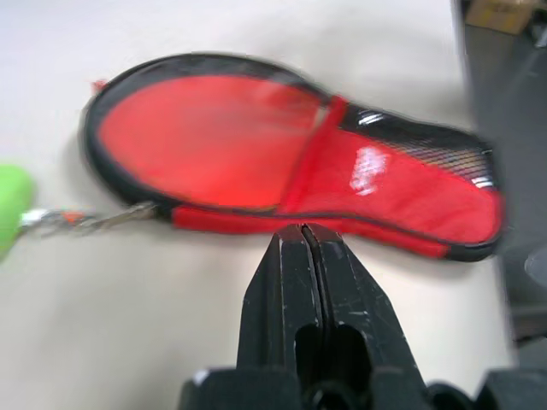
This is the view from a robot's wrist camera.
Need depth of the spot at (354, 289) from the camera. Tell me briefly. Roughly 0.067 m from the viewpoint.
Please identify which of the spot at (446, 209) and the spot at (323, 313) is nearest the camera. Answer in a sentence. The nearer one is the spot at (323, 313).
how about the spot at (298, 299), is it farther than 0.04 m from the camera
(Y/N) Y
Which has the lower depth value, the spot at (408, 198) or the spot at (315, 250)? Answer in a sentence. The spot at (315, 250) is closer.
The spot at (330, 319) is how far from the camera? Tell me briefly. Approximately 0.061 m.
